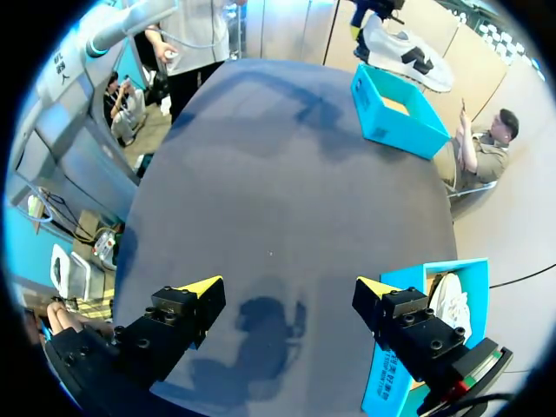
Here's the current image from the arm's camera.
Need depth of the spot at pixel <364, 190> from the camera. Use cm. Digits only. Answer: 43.8
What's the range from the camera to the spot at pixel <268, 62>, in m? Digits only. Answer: 0.704
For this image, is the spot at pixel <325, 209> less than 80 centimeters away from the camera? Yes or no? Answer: yes
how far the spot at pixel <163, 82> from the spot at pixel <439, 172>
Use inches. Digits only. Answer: 109.4
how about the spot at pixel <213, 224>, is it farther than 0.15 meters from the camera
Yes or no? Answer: yes
